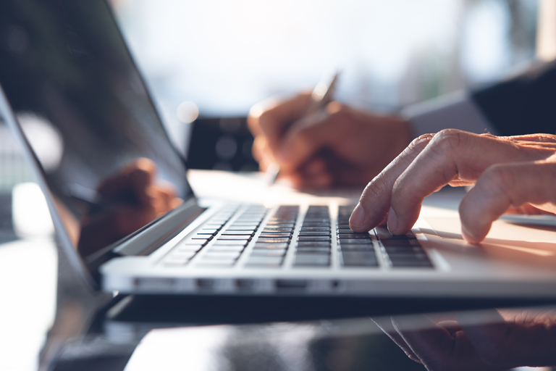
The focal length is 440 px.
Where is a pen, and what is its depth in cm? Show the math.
Pixel: (313, 107)
Edges: (267, 182), (337, 72)
Size in the image = sqrt((337 - 267)^2 + (182 - 72)^2) = 130 px
Actual size ≈ 12.5 cm
Depth = focal length * actual size / size in the image = 440 * 12.5 / 130 = 42.3 cm
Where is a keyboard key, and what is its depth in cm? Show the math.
Pixel: (412, 264)
Edges: (392, 264), (431, 264)
Size in the image = 431 - 392 = 39 px
Actual size ≈ 1.4 cm
Depth = focal length * actual size / size in the image = 440 * 1.4 / 39 = 15.8 cm
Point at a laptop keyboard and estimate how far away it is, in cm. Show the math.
Pixel: (299, 240)
Edges: (179, 242), (420, 246)
Size in the image = sqrt((420 - 179)^2 + (246 - 242)^2) = 241 px
Actual size ≈ 9.9 cm
Depth = focal length * actual size / size in the image = 440 * 9.9 / 241 = 18.1 cm
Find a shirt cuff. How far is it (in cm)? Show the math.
Pixel: (447, 115)
Edges: (401, 113), (487, 119)
Size in the image = sqrt((487 - 401)^2 + (119 - 113)^2) = 86 px
Actual size ≈ 7.1 cm
Depth = focal length * actual size / size in the image = 440 * 7.1 / 86 = 36.3 cm
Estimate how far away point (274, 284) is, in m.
0.150
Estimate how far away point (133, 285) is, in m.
0.155
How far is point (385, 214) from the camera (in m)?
0.197
